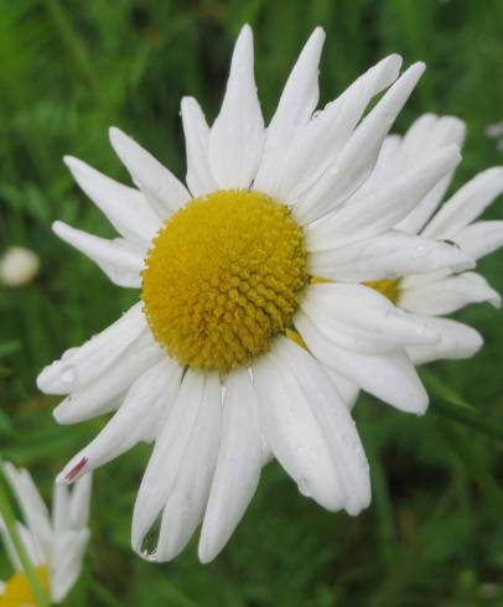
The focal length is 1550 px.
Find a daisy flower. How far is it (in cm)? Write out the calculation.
Pixel: (250, 301)
Endpoints: (154, 558), (321, 30)
Apparent size = sqrt((321 - 154)**2 + (558 - 30)**2) = 554 px
True size ~ 4.6 cm
Distance from the camera = focal length * true size / apparent size = 1550 * 4.6 / 554 = 12.9 cm
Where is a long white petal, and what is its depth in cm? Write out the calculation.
Pixel: (232, 466)
Endpoints: (209, 560), (247, 369)
Apparent size = sqrt((247 - 209)**2 + (560 - 369)**2) = 195 px
True size ~ 1.6 cm
Distance from the camera = focal length * true size / apparent size = 1550 * 1.6 / 195 = 12.7 cm
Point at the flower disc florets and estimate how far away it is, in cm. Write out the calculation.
Pixel: (224, 279)
Endpoints: (180, 362), (268, 196)
Apparent size = sqrt((268 - 180)**2 + (362 - 196)**2) = 188 px
True size ~ 1.6 cm
Distance from the camera = focal length * true size / apparent size = 1550 * 1.6 / 188 = 13.2 cm
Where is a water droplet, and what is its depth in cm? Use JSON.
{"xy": [151, 541], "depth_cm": 13.4}
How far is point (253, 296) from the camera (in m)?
0.127
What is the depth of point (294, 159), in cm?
13.0
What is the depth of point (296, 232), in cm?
13.0
